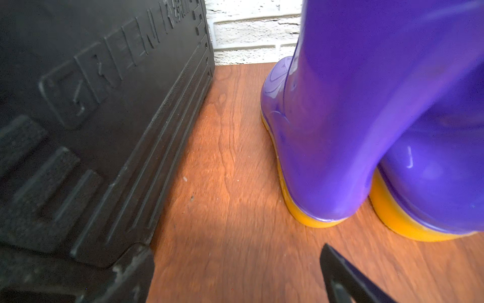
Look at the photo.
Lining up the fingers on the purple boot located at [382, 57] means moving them 3.9 cm to the right and 9.0 cm up.
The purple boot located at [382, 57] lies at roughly 4.6 cm from the camera.
